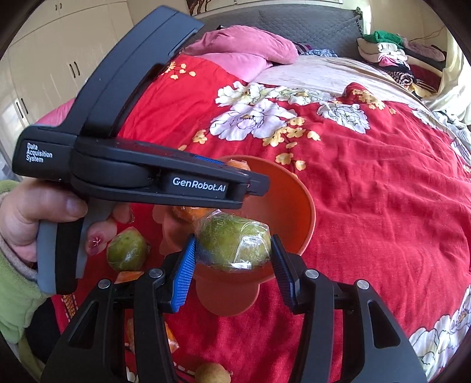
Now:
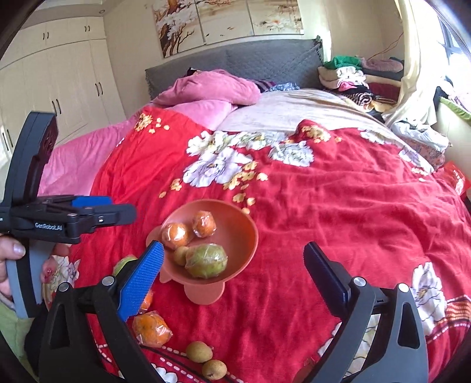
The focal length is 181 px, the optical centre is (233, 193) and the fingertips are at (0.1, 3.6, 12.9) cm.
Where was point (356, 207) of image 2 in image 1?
[423, 196]
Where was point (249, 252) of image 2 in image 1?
[301, 238]
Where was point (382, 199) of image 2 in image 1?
[444, 194]
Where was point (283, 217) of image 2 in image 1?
[344, 193]
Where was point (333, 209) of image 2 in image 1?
[401, 193]
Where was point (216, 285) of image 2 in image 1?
[248, 287]
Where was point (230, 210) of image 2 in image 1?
[276, 173]
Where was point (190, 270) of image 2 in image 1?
[210, 256]
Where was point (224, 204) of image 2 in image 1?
[267, 162]
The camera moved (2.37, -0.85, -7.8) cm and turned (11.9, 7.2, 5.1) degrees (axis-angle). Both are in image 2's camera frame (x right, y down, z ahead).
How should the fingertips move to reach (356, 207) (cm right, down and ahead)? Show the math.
In image 1: (423, 196)
Lens distortion: too large to triangulate
Estimated depth ≈ 22.5 cm
Right of the camera ≈ 18.4 cm
Down from the camera ≈ 2.0 cm
From the fingertips = (right, down, depth) - fingertips = (18.4, 2.0, 22.5) - (0.1, 3.6, 12.9) = (18.3, -1.6, 9.6) cm
Would closing now pinch that exact spot? no
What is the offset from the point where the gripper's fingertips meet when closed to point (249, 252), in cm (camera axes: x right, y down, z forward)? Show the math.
In image 1: (301, 238)
Lens distortion: too large to triangulate
Estimated depth ≈ 20.3 cm
Right of the camera ≈ 1.8 cm
Down from the camera ≈ 6.9 cm
From the fingertips = (right, down, depth) - fingertips = (1.8, 6.9, 20.3) - (0.1, 3.6, 12.9) = (1.7, 3.3, 7.4) cm
Would closing now pinch that exact spot? no
